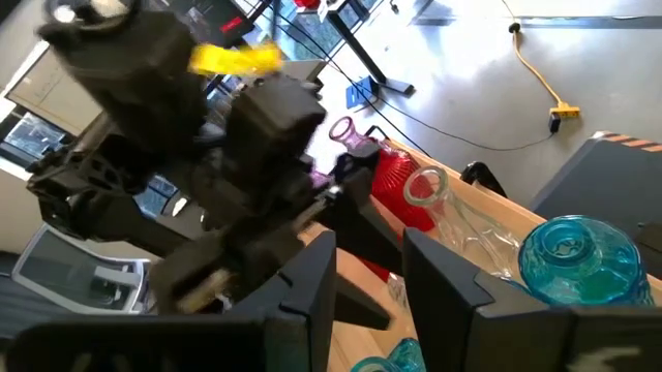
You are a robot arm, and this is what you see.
Operator: I need the depth offset of the surface at <437, 147> relative to the surface at <143, 147>, please. In feet, please. Format: JSON
Robot: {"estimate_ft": 5.6}
Operator: Estimate the distance from the camera to the surface at <463, 47>. In feet, please. Format: JSON
Robot: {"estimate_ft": 7.5}
Operator: What is the true 3D distance from the surface at <463, 47> to the surface at <10, 74> (feet)? Format: JSON
Robot: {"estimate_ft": 11.2}
Operator: Along the viewing direction, how far away is the surface at <147, 57> (feet)? Format: JSON
Robot: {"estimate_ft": 0.6}
Operator: distance camera the surface at <10, 74>
In feet, please. Format: JSON
Robot: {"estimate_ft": 8.5}
